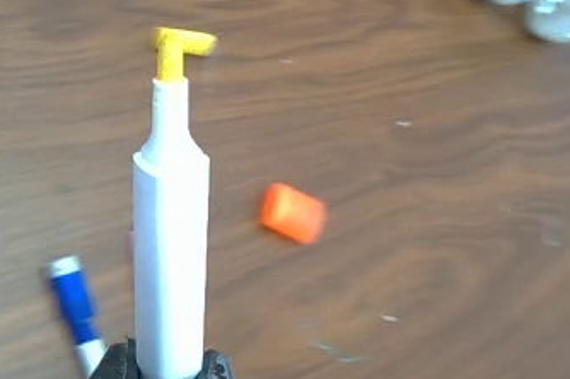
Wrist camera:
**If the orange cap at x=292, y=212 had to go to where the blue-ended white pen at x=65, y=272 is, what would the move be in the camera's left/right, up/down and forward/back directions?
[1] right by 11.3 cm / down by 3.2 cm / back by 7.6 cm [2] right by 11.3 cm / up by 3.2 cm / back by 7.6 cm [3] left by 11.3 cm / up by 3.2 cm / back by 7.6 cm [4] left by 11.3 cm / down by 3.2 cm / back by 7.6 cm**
4

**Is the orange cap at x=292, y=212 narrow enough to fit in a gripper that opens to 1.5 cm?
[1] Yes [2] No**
2

